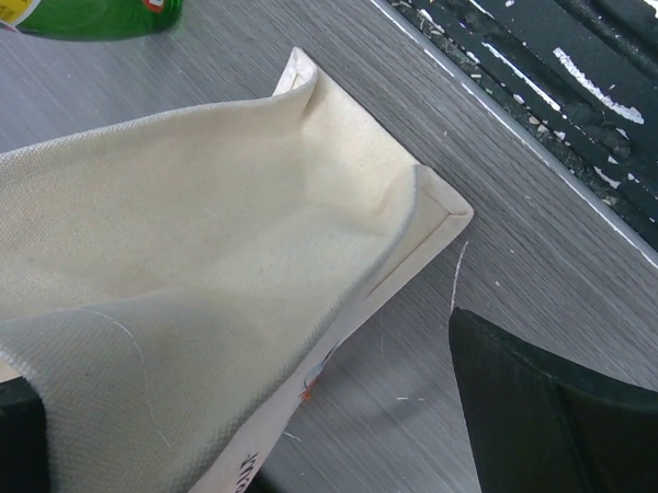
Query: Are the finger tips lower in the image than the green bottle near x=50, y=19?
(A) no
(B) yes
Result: B
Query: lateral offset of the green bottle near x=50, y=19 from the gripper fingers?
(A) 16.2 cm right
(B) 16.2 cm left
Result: B
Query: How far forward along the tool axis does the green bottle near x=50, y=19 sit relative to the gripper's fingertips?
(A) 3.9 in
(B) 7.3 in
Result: B
